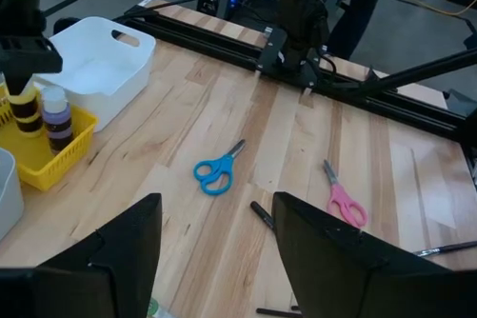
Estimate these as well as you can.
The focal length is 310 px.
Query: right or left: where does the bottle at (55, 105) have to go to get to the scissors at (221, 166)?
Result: right
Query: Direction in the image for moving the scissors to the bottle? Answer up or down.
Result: up
